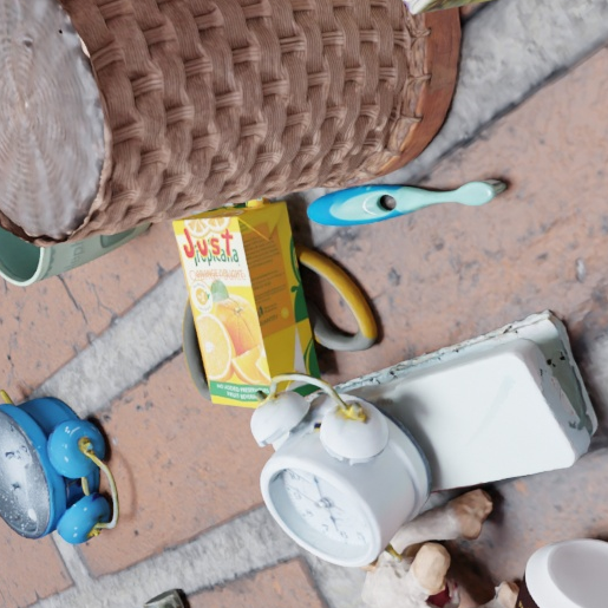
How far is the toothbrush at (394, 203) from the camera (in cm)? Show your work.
Opposite edges: (306, 213), (506, 184)
Actual size across the view ≈ 10.8 cm
Size in pixels = √((506 − 306)² + (213 − 184)²) = 202 px
Focal length ≈ 1080 px
Depth = focal length × actual size ÷ size in pixels = 1080 × 10.8 ÷ 202 = 57.7 cm
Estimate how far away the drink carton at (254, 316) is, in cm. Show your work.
Opposite edges: (217, 210), (252, 407)
Actual size across the view ≈ 11.9 cm
Size in pixels = √((252 − 217)² + (407 − 210)²) = 200 px
Depth = focal length × actual size ÷ size in pixels = 1080 × 11.9 ÷ 200 = 64.3 cm
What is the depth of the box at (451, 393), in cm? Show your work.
Opposite edges: (342, 393), (558, 317)
Actual size across the view ≈ 12.5 cm
Size in pixels = √((558 − 342)² + (393 − 317)²) = 229 px
Depth = focal length × actual size ÷ size in pixels = 1080 × 12.5 ÷ 229 = 59.0 cm
